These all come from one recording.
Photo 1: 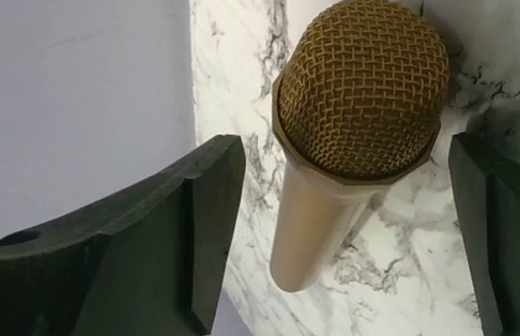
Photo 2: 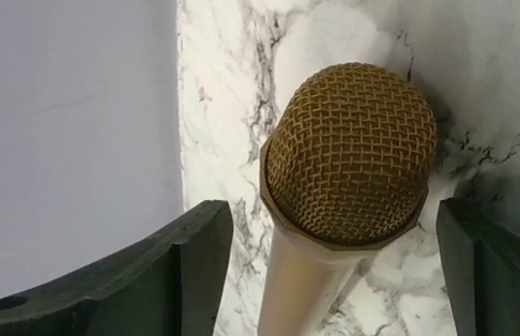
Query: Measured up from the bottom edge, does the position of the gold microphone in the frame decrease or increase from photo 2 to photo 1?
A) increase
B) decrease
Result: A) increase
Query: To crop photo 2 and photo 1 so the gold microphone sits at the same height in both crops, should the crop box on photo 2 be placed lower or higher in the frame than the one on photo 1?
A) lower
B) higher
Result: A) lower
